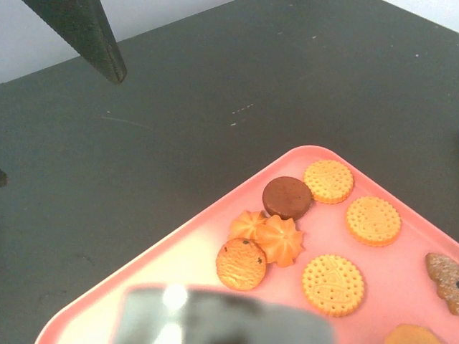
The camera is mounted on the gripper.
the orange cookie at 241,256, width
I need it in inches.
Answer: 1.6
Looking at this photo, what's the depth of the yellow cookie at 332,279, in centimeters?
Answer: 24.1
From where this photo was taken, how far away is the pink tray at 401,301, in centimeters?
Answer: 23.8
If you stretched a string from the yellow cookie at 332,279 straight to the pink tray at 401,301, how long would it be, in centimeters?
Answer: 5.6
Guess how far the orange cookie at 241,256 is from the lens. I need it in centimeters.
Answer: 25.0
